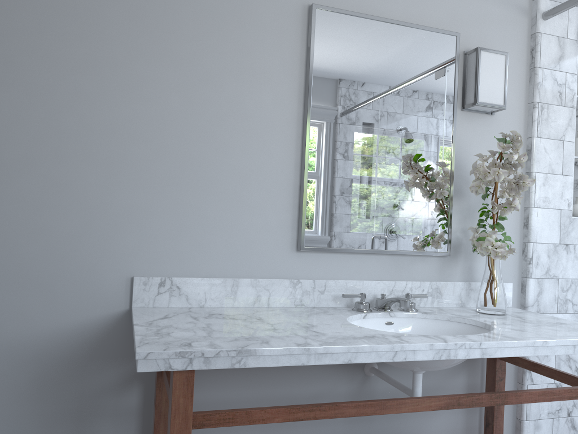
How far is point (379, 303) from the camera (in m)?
1.962
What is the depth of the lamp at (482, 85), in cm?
221.3
